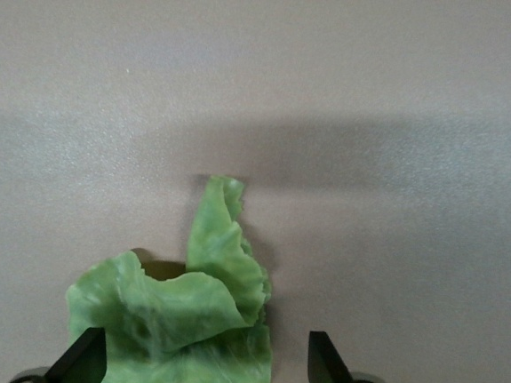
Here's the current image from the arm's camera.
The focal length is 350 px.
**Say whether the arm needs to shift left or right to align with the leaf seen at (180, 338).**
Left.

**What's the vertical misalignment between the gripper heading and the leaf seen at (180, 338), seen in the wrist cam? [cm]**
Up by 0.8 centimeters.

